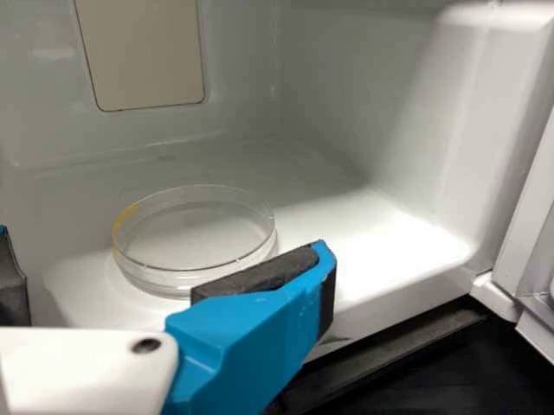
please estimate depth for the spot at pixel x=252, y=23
39.8 cm
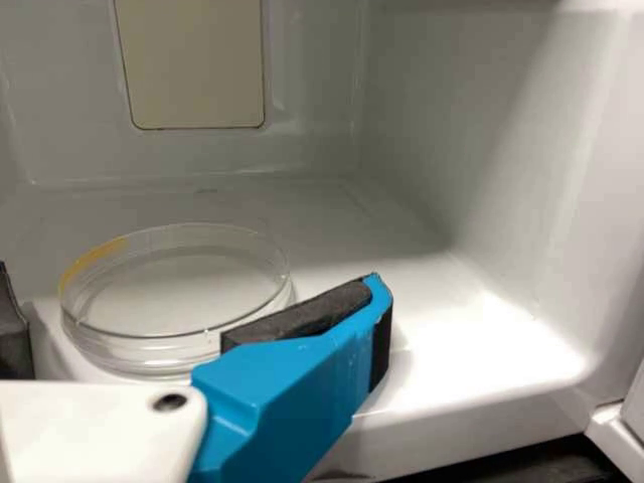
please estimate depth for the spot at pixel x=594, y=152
16.5 cm
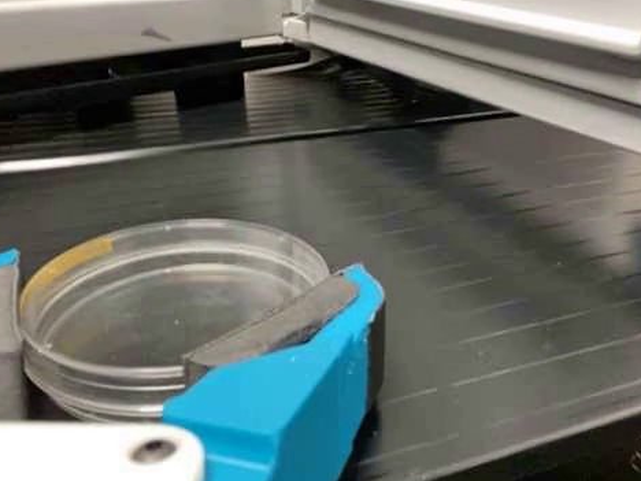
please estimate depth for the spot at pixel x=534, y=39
28.1 cm
